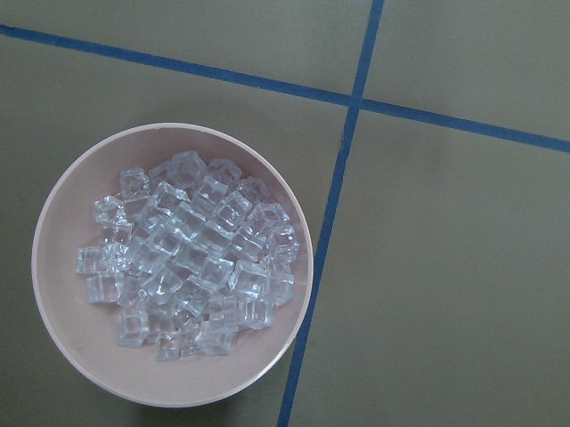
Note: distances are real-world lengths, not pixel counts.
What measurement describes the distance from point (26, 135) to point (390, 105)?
0.34 metres

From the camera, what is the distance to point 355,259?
0.38 metres

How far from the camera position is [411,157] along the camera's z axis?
1.239ft

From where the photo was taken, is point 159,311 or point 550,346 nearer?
point 159,311

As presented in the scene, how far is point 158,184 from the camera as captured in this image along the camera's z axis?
1.118 ft

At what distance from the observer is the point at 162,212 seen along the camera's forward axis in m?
0.34

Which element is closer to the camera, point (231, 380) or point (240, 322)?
point (231, 380)

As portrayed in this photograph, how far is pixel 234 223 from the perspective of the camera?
1.087 ft

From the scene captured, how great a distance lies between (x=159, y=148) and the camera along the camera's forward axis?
0.32 metres

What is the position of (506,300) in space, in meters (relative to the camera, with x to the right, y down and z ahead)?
(0.201, 0.081, 0.376)

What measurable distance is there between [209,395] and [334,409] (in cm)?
14.3

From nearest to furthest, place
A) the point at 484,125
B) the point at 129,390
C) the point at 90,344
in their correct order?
the point at 129,390 < the point at 90,344 < the point at 484,125

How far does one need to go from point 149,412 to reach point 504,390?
33.1 centimetres

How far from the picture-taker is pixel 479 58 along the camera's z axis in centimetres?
37.3

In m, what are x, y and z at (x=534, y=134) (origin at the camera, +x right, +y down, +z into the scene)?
(0.225, -0.070, 0.372)

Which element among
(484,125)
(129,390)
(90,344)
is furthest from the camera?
(484,125)

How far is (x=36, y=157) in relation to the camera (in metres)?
0.39

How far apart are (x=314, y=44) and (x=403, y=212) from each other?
175 millimetres

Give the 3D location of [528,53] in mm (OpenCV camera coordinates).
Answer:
(219, -144, 371)

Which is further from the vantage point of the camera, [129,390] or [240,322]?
[240,322]

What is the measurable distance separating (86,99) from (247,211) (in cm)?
19.7

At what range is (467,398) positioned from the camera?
1.243ft

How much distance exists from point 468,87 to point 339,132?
12.4cm
